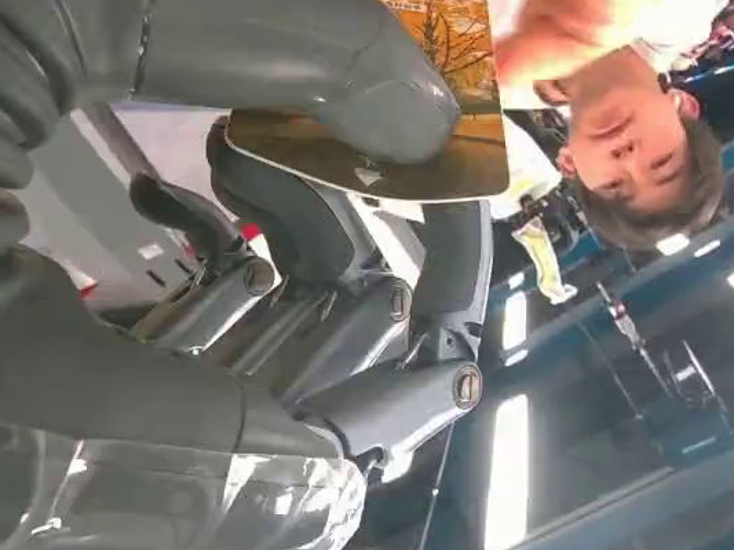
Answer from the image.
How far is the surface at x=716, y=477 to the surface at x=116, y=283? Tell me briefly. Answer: Looks like 2.24 m.
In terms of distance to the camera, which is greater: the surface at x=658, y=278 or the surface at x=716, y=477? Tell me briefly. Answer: Farther: the surface at x=658, y=278
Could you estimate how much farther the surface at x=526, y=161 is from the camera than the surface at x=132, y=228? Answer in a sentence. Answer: The surface at x=526, y=161 is farther by 0.56 m.
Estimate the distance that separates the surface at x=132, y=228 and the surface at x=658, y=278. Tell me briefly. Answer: Roughly 3.23 m in a straight line.
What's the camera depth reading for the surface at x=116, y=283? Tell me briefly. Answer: Depth: 1.42 m.
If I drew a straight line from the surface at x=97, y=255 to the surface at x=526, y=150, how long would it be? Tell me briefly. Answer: About 1.33 m, straight-line.
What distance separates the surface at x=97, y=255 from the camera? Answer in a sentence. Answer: The camera is 1.39 m from the surface at x=97, y=255.
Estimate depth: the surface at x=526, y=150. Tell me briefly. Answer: 1.97 m, roughly.
